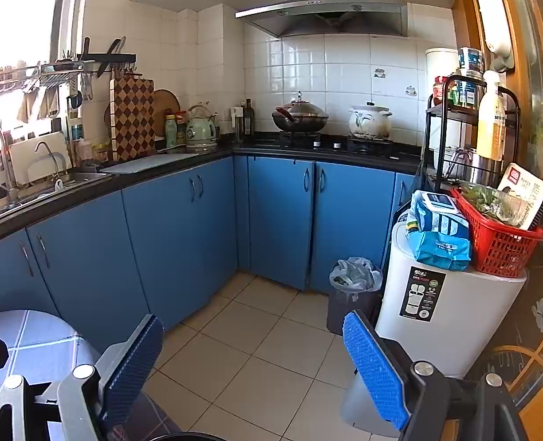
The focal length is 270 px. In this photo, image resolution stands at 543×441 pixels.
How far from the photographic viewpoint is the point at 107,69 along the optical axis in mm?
1102

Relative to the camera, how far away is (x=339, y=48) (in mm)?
1449

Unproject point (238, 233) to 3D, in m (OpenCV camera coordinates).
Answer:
(-0.194, 0.073, 1.579)

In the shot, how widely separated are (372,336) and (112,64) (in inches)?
63.77

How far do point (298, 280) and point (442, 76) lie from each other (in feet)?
3.981

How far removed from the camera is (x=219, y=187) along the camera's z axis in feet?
4.413

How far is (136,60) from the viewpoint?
1.252 m

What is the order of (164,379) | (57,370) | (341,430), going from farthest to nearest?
1. (164,379)
2. (341,430)
3. (57,370)

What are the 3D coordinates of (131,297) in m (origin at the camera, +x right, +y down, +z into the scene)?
(-0.547, 0.297, 0.941)

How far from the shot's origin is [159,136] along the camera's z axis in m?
1.544

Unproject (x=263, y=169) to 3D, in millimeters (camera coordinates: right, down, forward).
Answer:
(-40, -257, 1365)

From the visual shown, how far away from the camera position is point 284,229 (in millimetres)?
1419

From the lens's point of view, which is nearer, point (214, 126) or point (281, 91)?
point (214, 126)

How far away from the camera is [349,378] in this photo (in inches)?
37.38

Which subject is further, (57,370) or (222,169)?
(222,169)

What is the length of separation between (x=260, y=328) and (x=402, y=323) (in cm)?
83.6

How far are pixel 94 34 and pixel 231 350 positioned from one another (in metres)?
1.750

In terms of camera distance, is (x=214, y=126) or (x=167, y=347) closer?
(x=167, y=347)

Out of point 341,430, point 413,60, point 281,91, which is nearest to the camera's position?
point 341,430

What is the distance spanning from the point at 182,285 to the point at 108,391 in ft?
4.050

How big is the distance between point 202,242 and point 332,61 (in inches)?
53.19

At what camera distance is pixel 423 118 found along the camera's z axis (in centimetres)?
136.9

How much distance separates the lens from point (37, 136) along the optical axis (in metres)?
0.875
